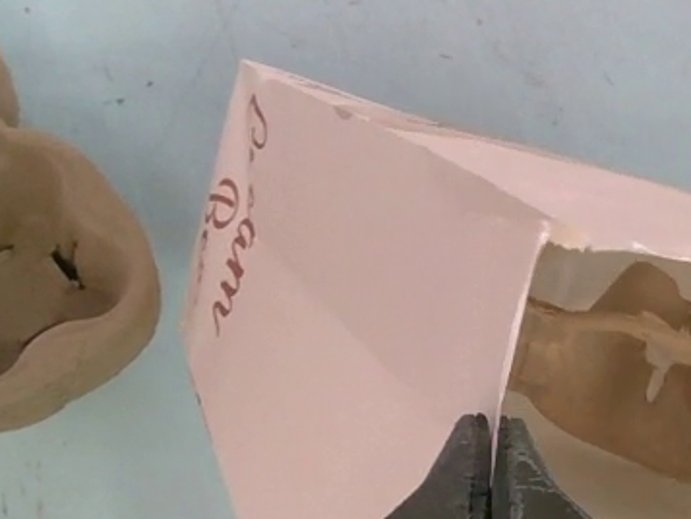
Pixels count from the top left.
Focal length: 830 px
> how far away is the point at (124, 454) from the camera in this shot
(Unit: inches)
15.5in
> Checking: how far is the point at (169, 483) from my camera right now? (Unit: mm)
391mm
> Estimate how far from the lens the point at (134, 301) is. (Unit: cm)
34.9cm
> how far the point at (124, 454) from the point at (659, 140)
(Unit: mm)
356mm
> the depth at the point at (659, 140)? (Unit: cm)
50.6cm
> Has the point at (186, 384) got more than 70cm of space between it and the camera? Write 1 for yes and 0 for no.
0
